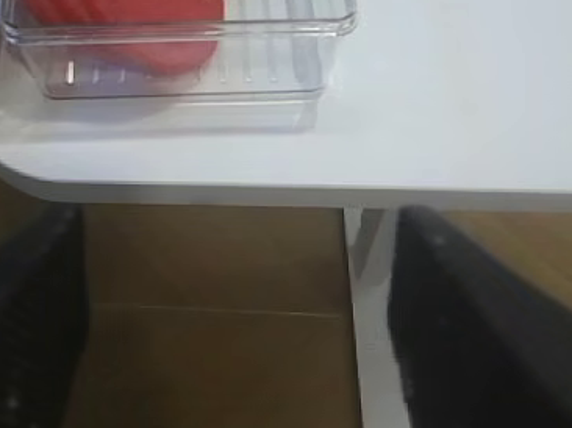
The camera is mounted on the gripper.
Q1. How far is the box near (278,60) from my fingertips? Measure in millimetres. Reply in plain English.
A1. About 220 millimeters straight-line.

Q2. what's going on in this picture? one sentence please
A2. a clear plastic container with something red in it sits on a white tabletop, with blurry dark gripper fingers in the foreground and a brown surface below.

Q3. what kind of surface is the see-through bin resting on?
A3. it's on a smooth white tabletop.

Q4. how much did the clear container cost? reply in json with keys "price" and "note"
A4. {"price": null, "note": "can't tell the price from the photo"}

